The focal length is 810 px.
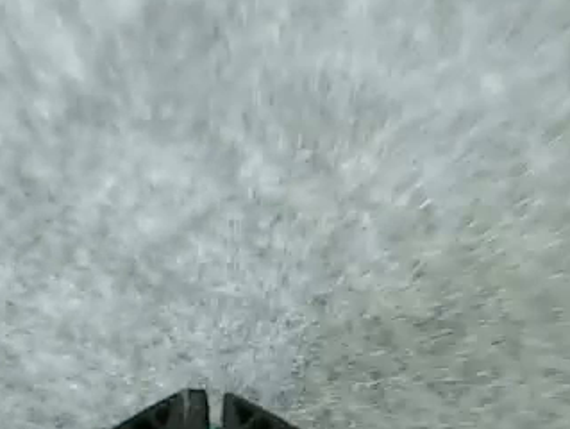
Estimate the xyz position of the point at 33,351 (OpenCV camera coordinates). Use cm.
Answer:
(-5.4, 2.9, 17.0)

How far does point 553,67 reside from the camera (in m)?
0.18

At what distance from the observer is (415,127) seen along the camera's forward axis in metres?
0.18

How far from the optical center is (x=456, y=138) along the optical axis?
0.585ft

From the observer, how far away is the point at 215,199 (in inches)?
6.72

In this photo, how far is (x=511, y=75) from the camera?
17.8 centimetres

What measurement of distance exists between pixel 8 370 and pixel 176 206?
0.166 feet

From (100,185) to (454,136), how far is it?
0.248 feet

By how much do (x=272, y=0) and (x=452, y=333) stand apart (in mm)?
84

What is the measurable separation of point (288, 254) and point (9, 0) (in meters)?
0.07

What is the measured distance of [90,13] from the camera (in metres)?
0.16

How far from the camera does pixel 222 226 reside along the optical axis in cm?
17.2

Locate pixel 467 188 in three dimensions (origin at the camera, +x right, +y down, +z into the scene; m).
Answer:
(0.040, -0.005, 0.181)

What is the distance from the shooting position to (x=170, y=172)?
0.550 feet

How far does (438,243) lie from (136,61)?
0.08 m

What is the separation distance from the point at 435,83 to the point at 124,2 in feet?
0.21

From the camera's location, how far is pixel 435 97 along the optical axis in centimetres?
17.6

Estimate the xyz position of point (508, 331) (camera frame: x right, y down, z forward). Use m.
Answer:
(0.052, 0.027, 0.190)
